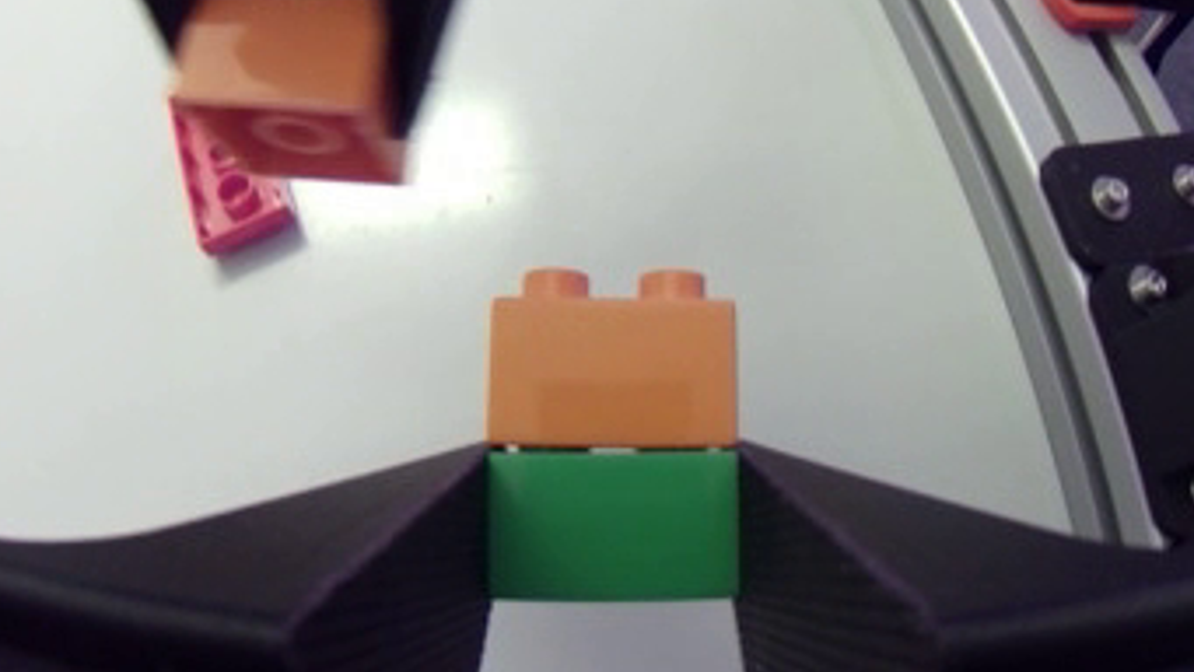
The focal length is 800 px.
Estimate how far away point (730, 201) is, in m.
0.246
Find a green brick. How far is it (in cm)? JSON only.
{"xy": [614, 526], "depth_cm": 9.7}
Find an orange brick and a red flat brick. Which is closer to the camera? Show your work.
Orange brick: at (618, 355), depth: about 10.4 cm
Red flat brick: at (225, 194), depth: about 23.1 cm
Comparison: 10.4 < 23.1
Closer: orange brick
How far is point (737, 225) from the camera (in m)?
0.243
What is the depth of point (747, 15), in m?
0.279
